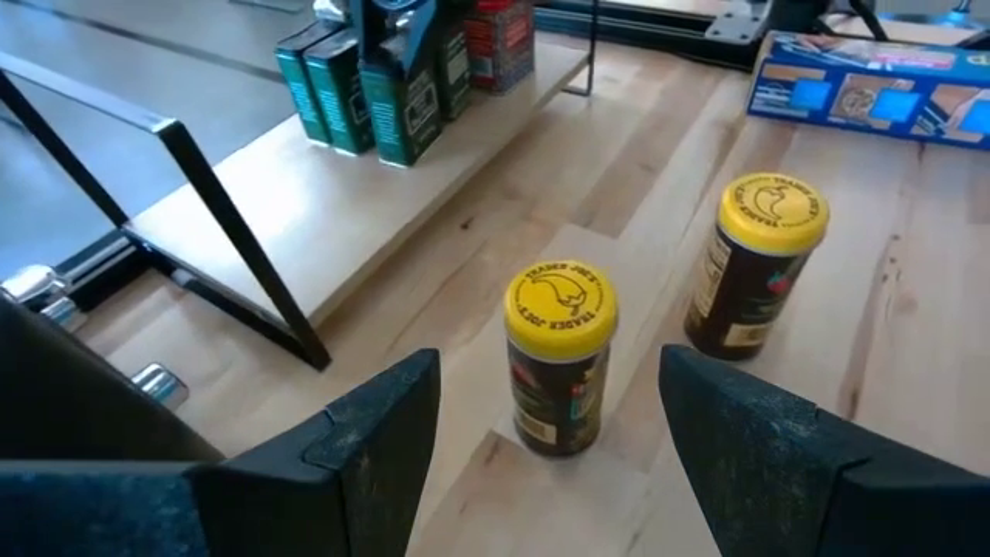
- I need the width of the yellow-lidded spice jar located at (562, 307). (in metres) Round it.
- 0.04 m
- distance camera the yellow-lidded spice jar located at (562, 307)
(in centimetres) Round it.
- 21 cm
